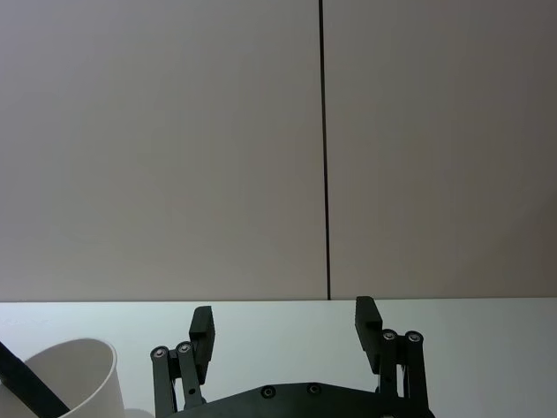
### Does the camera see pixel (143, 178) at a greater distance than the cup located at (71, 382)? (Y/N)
Y.

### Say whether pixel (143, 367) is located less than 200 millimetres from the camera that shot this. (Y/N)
N.

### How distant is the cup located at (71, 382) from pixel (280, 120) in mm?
Between pixel (280, 120) and the cup located at (71, 382), the distance is 340 millimetres.

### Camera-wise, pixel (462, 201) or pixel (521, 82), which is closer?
From the camera's viewpoint, the closer of pixel (462, 201) and pixel (521, 82) is pixel (521, 82).

